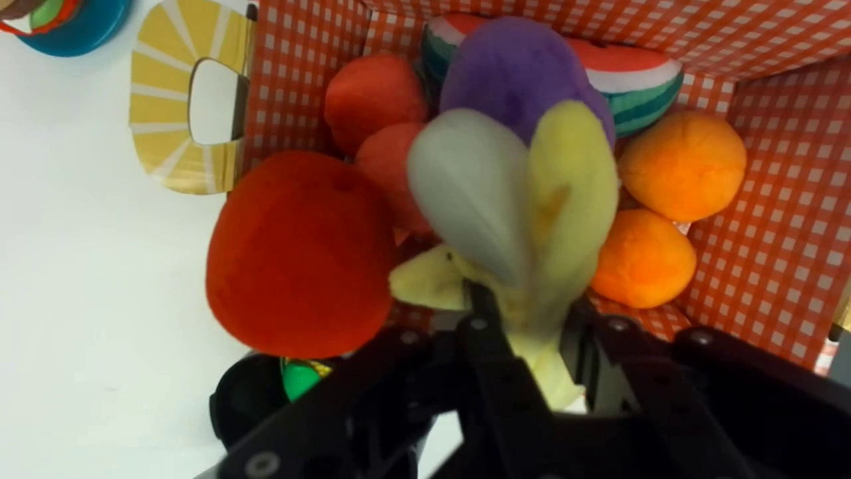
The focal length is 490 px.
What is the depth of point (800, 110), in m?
0.23
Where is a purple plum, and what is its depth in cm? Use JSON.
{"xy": [524, 67], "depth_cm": 17.7}
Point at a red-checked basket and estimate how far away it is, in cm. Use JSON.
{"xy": [770, 266], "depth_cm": 23.1}
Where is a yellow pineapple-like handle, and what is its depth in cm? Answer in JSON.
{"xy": [159, 100], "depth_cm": 19.3}
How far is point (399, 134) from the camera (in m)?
0.22
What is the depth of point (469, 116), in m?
0.15
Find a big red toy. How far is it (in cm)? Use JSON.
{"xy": [298, 259], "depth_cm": 16.2}
